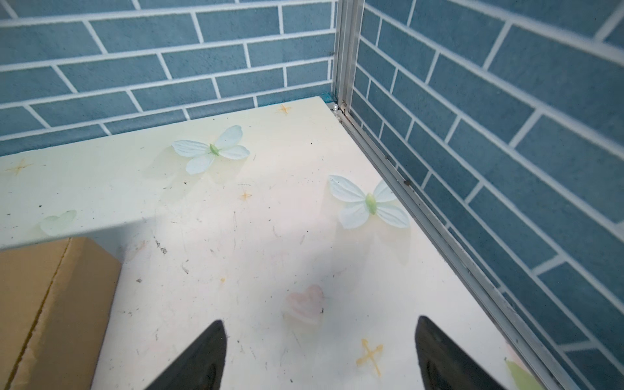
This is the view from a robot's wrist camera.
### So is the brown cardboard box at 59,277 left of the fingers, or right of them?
Left

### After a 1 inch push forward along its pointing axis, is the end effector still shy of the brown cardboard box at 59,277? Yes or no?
Yes

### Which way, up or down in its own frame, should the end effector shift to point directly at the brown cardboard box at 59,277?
Down

